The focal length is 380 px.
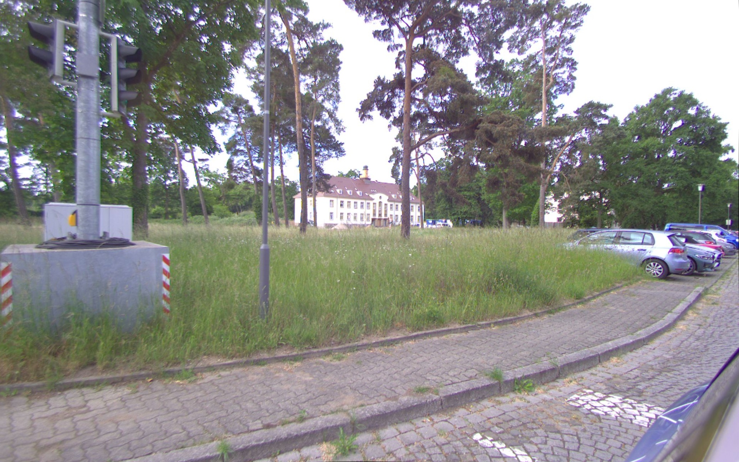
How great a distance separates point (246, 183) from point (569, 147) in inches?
1969

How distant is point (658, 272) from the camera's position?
1127 centimetres

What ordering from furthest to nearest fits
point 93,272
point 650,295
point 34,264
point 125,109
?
point 650,295, point 125,109, point 93,272, point 34,264

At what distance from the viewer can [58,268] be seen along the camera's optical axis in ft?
12.3

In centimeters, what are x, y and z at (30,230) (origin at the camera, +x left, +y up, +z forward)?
(510, -5, 583)

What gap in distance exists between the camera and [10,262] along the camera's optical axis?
3.27 m

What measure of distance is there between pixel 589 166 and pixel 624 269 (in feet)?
180

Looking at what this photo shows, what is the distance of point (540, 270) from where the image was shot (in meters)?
7.46

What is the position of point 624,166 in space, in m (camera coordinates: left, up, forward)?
(-43.73, 9.79, 64.19)

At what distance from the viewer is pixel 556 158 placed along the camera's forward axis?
5695 centimetres

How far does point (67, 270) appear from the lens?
149 inches

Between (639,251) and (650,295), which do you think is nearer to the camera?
(650,295)

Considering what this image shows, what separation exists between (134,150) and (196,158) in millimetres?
38105

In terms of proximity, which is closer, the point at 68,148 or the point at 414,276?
the point at 414,276

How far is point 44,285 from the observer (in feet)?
11.8

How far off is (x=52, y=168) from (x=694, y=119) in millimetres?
88585

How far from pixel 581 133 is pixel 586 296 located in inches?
2325

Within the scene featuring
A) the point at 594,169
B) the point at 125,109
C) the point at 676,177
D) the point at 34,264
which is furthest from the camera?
the point at 676,177

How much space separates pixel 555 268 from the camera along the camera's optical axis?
25.6ft

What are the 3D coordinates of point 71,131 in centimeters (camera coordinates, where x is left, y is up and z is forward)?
(1028, 322, 1338)

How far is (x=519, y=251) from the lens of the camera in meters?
6.87

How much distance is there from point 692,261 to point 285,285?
14103 millimetres

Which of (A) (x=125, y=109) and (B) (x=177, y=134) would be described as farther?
(B) (x=177, y=134)
